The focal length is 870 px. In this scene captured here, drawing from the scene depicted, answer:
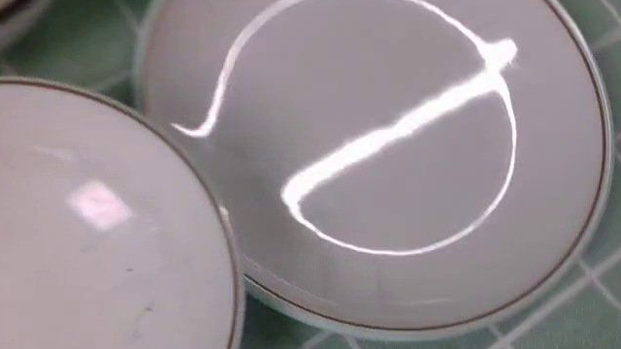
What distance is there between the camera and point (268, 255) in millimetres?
300

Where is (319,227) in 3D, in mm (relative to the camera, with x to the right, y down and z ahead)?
(3, 19, 313)

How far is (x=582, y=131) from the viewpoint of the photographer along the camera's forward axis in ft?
1.162

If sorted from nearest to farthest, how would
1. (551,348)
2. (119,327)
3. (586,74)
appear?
(119,327)
(551,348)
(586,74)

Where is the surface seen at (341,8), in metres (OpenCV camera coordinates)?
(0.012, -0.066, 0.357)

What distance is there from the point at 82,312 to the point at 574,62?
22.2 cm

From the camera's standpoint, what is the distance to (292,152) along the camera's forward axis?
324mm

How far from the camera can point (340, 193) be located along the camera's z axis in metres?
0.322

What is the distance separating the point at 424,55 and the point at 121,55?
120mm

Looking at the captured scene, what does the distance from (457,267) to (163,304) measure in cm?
10.6

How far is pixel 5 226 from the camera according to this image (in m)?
0.297

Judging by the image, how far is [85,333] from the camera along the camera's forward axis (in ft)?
0.943

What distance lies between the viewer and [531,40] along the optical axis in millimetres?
373

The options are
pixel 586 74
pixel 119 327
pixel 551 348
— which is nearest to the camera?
pixel 119 327

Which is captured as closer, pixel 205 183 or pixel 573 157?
pixel 205 183

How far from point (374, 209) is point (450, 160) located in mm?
40

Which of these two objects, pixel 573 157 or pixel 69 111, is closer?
pixel 69 111

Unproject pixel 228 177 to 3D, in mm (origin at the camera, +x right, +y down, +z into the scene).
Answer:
(-29, 1, 309)

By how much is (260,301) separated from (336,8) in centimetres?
12.9

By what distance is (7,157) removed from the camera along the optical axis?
1.003 feet

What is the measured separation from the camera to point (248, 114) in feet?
1.061

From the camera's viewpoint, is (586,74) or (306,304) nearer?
(306,304)

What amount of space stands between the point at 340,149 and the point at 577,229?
0.317 feet
